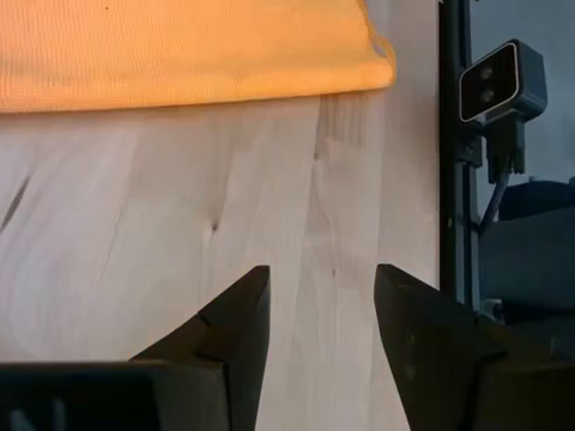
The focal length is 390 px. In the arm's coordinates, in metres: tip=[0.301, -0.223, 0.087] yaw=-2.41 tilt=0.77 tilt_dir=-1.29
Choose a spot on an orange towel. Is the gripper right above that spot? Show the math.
Orange towel: pixel (0, 55)
Spot straight below the gripper: (231, 314)
Gap right in the image: about -0.119 m
Gap up in the image: about 0.115 m
Image right, in the arm's axes = (cos(yaw), sin(yaw)) = (cos(-2.41), sin(-2.41)) = (-0.744, -0.668)
Image up, in the arm's axes = (-sin(yaw), cos(yaw)) = (0.668, -0.744)
Move = gap right * image right + gap up * image up = -0.119 * (-0.744, -0.668) + 0.115 * (0.668, -0.744) = (0.165, -0.006) m
New position = tip + move = (0.301, -0.223) + (0.165, -0.006) = (0.466, -0.229) m
Distance to move = sqrt(0.165^2 + (-0.006)^2) = 0.165 m
Lined up (within 0.02 m)? 0.165 >= 0.02, so no
